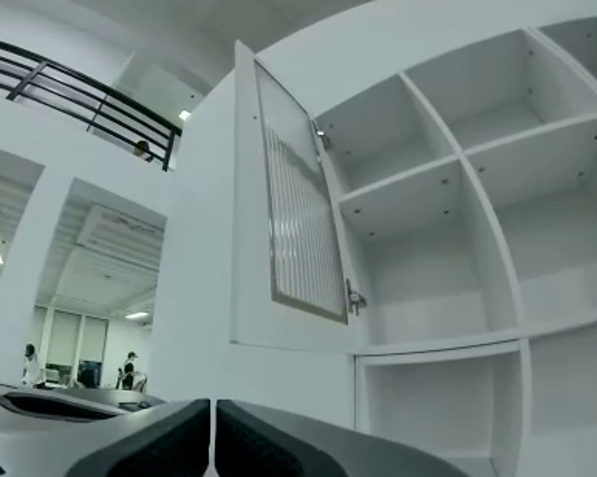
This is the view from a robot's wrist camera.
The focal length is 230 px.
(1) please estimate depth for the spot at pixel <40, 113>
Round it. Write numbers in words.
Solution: ninety-five centimetres
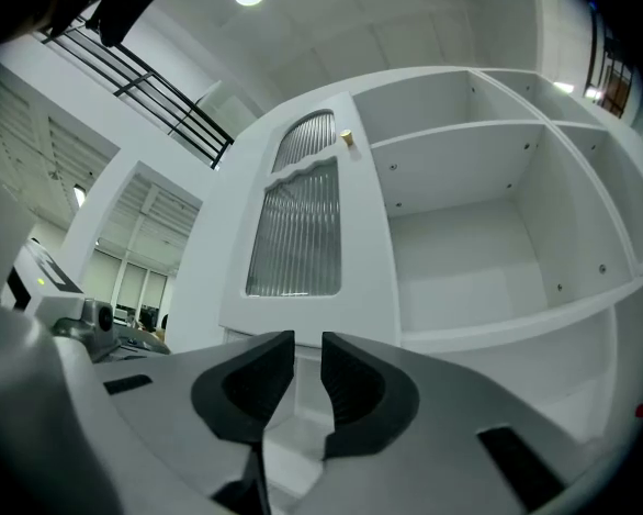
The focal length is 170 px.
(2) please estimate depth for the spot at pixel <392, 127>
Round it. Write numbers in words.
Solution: forty-six centimetres
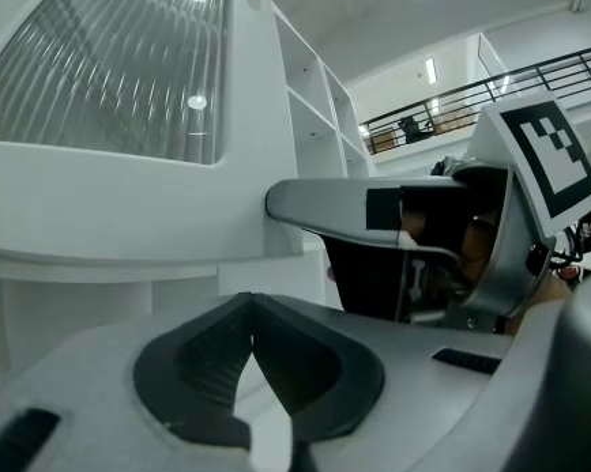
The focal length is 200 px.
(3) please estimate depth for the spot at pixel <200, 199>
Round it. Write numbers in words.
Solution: eleven centimetres
